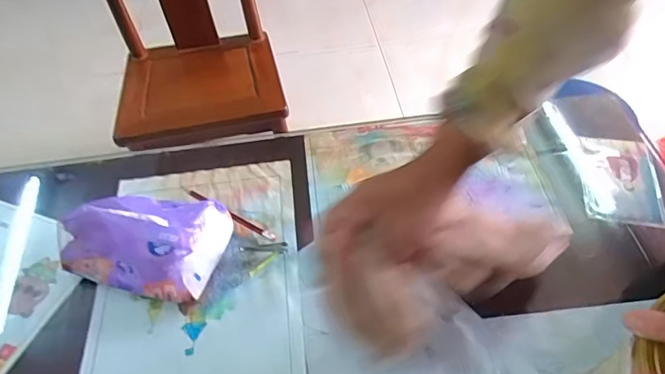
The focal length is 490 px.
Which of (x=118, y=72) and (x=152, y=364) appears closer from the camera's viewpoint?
(x=152, y=364)

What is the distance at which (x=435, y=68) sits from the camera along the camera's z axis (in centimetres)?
181.6

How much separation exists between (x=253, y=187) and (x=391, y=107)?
1246 millimetres

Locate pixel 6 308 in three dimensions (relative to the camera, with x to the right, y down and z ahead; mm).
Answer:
(-327, 122, 541)

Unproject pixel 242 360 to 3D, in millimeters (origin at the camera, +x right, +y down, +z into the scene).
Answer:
(-84, 166, 491)

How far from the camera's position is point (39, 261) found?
1.899ft

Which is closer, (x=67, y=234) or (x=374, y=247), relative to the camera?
(x=374, y=247)

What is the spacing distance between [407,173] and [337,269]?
3.74 inches

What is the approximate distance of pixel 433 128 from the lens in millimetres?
654

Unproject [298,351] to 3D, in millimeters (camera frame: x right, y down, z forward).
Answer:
(-32, 159, 489)

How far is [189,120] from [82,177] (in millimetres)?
421

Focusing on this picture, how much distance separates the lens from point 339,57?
5.460ft

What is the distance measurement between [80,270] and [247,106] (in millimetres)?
551

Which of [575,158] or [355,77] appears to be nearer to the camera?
[575,158]

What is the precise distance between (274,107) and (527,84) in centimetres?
74.1

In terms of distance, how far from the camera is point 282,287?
52.6cm

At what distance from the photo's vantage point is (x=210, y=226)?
0.522 meters

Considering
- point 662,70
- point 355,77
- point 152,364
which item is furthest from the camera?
point 355,77

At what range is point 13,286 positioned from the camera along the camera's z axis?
1.839ft

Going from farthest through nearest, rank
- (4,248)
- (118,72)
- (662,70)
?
(118,72) > (662,70) > (4,248)

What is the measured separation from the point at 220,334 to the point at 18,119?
137.1cm

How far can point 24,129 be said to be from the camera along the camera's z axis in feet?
5.109

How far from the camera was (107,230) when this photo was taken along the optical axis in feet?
1.685
